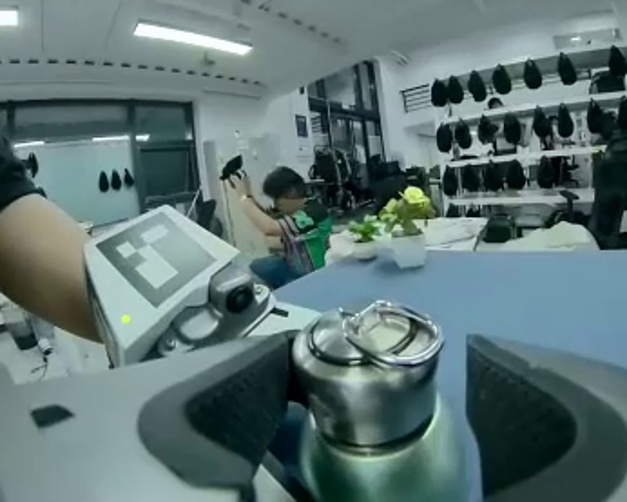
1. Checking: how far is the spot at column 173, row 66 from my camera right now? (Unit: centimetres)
309.9 centimetres.
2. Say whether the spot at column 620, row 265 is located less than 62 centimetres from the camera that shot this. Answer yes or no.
Yes.
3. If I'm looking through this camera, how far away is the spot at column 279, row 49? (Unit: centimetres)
303.2 centimetres.
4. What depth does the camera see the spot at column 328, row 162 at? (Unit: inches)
210.3 inches.
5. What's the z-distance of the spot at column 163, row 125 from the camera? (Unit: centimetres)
372.8 centimetres.
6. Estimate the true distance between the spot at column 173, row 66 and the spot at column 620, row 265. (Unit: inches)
176.6 inches.
